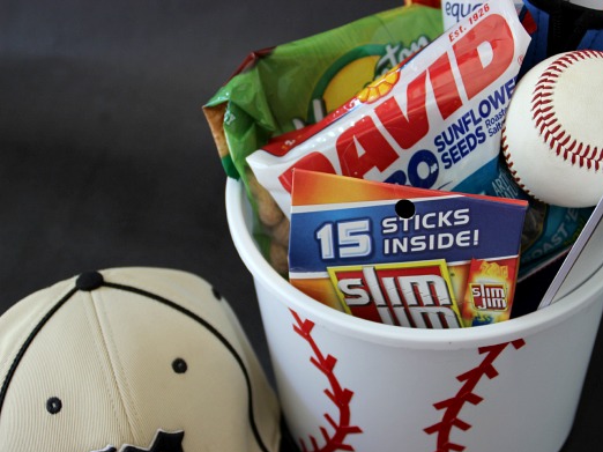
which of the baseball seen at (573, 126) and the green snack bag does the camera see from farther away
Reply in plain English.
Checking the baseball seen at (573, 126) against the green snack bag, the farther from the camera turns out to be the green snack bag.

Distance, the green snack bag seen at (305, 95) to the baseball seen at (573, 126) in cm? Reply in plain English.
Straight-line distance, the green snack bag seen at (305, 95) to the baseball seen at (573, 126): 17.8 centimeters.

